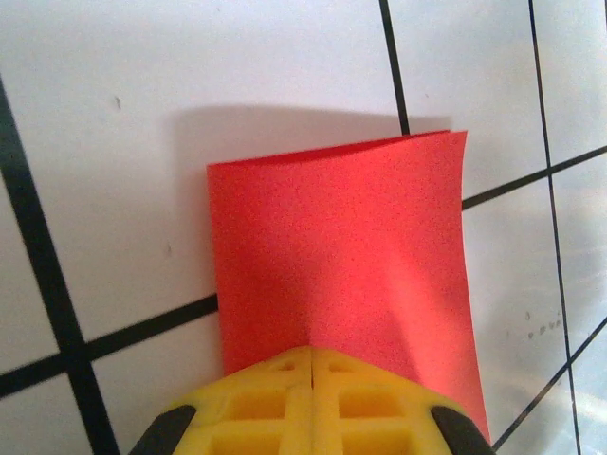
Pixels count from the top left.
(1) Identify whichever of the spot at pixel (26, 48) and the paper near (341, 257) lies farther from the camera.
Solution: paper near (341, 257)
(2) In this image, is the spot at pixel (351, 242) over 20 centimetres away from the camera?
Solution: No
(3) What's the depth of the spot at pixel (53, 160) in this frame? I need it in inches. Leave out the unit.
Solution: 2.6
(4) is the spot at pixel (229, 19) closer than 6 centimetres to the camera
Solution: No
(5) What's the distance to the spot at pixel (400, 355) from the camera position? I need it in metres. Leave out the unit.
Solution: 0.114
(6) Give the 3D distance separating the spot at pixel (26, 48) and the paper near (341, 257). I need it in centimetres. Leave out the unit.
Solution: 7.7
